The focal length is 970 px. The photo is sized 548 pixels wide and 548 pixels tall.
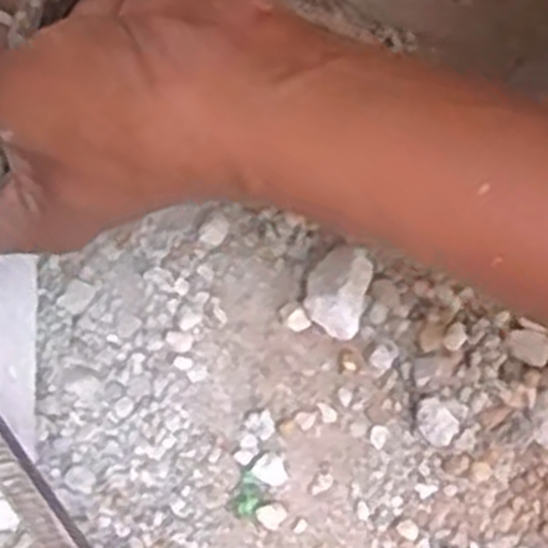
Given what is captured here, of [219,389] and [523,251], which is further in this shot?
[219,389]

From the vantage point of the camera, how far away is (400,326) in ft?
1.495

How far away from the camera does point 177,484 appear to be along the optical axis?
1.410 ft

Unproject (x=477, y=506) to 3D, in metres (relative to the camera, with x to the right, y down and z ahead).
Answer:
(0.090, 0.102, 0.433)

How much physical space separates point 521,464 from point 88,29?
28.2 centimetres

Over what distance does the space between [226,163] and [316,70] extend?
3.5 centimetres

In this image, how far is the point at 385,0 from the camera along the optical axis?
0.517m

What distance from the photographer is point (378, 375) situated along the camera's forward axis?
0.451m

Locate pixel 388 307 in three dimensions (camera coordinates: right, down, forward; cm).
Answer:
(5.4, 1.6, 45.7)

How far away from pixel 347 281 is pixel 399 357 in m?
0.047

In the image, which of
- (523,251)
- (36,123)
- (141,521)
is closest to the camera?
(523,251)

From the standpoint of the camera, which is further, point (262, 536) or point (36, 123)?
point (262, 536)

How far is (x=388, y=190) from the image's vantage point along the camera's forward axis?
0.805 feet

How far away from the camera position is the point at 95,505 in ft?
1.379

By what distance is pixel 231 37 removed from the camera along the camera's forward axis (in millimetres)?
264

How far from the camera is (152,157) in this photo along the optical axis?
0.856ft

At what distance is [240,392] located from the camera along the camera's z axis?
1.481ft

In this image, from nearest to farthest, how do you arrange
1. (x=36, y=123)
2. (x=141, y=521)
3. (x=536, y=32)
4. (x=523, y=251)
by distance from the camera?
(x=523, y=251) → (x=36, y=123) → (x=141, y=521) → (x=536, y=32)

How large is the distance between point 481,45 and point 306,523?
259 millimetres

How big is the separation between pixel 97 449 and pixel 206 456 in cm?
4.8

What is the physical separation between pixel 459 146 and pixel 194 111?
2.75 inches

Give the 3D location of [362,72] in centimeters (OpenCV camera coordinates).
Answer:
(2.4, -5.4, 25.9)
